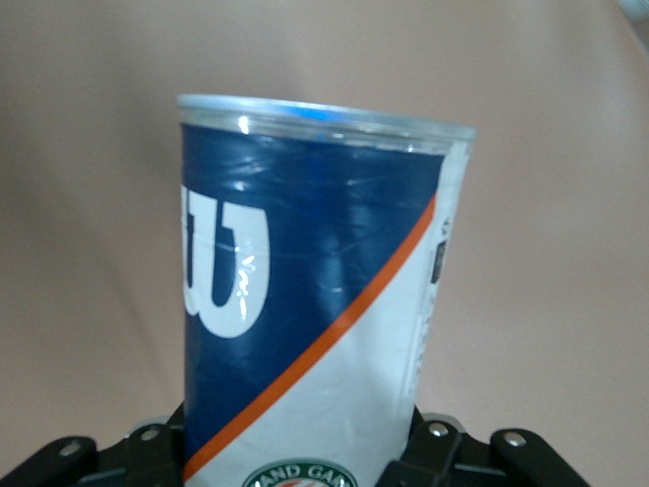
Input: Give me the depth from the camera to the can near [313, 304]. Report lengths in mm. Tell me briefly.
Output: I'd estimate 91 mm.
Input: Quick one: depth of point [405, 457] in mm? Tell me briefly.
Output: That's 98 mm.
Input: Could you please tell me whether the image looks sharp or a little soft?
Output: The image looks a little soft and grainy rather than crisp.
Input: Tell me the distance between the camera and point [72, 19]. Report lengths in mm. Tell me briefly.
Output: Estimated at 294 mm.
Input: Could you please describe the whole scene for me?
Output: A cylindrical container with a navy, orange and white label stands upright in the centre, with black gripper parts on either side of it near the bottom. Behind it is a plain, beige-brown background.
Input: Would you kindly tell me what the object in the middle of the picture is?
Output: It is a cylindrical can with a printed label, which looks like a tennis ball can.
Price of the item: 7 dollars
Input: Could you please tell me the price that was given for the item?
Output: The price given for the item is 7 dollars.
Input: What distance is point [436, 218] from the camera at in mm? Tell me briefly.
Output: Roughly 113 mm.
